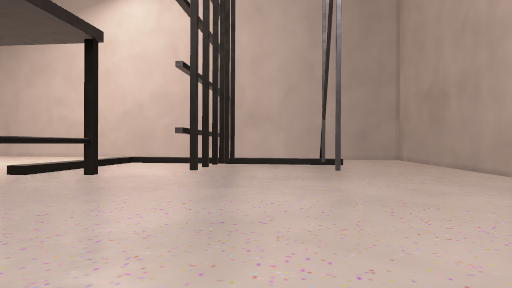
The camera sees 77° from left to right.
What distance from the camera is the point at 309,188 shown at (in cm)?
123.9

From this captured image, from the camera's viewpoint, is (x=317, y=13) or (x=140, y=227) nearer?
(x=140, y=227)

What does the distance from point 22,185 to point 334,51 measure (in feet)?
10.229

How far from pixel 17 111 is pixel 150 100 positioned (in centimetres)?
170.5

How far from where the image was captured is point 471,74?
6.833 feet

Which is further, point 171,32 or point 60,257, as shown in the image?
point 171,32

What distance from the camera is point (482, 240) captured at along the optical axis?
57.5 centimetres

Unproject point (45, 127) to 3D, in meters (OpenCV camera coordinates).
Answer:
(-2.552, -0.200, 3.938)

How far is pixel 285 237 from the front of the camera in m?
0.588

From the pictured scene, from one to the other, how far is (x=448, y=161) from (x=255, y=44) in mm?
2276

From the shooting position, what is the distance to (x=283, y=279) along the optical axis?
40.6 centimetres

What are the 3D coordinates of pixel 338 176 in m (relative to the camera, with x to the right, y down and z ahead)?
(0.433, 0.171, 1.705)

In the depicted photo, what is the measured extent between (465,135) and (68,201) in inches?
90.13

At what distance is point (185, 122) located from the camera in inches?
147.37

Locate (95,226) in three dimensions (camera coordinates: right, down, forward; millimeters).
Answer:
(-326, 167, 659)

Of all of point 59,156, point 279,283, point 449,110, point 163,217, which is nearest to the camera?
point 279,283

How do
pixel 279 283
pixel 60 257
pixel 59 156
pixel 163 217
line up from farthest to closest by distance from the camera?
1. pixel 59 156
2. pixel 163 217
3. pixel 60 257
4. pixel 279 283

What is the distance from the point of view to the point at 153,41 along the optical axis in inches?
149.06

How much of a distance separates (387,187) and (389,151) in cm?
239.7

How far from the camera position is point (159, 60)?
3778mm

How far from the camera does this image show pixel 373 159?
138.18 inches

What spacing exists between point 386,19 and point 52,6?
10.451 feet

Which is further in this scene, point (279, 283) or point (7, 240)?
point (7, 240)
